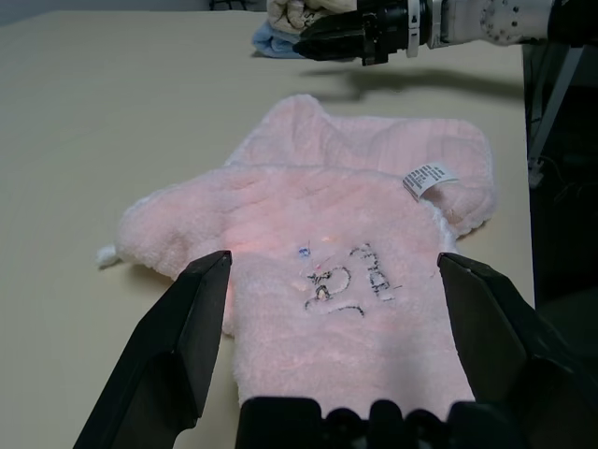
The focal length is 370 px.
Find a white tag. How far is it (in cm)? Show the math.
Location: (427, 178)
Endpoints: (408, 188), (446, 169)
Apparent size = √((446 - 408)² + (188 - 169)²) = 42 px
Physical size ≈ 2.5 cm
Distance = focal length · physical size / apparent size = 370 · 2.5 / 42 = 22.0 cm
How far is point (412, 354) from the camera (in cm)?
15.5
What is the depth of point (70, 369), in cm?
19.8
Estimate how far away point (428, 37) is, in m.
0.363
